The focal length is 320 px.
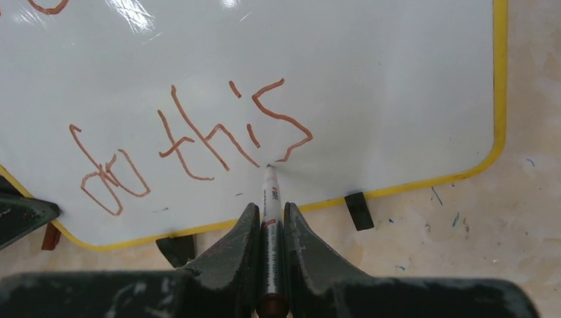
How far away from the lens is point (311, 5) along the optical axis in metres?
0.16

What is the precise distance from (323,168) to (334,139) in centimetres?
2.3

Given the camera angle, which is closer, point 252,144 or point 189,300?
point 189,300

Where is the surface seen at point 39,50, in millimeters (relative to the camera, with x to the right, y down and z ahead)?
(-142, -64, 191)

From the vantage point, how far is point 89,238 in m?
0.29

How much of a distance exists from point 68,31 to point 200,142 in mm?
95

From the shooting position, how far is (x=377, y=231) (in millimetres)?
242

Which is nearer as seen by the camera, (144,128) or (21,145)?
(144,128)

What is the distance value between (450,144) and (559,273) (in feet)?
0.37

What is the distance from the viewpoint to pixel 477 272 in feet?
0.70

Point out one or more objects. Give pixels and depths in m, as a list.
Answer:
- whiteboard (384, 75): 0.170 m
- marker (269, 239): 0.112 m

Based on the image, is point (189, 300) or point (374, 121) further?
point (374, 121)

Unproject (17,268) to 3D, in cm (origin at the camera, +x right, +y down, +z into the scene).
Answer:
(-29.8, 12.4, 36.2)

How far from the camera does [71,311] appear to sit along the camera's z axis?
0.03 m

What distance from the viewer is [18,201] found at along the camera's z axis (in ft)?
0.85

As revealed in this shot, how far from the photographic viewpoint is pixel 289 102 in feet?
0.62

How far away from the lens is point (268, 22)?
164 mm

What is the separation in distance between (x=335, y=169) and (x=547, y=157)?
0.15 m
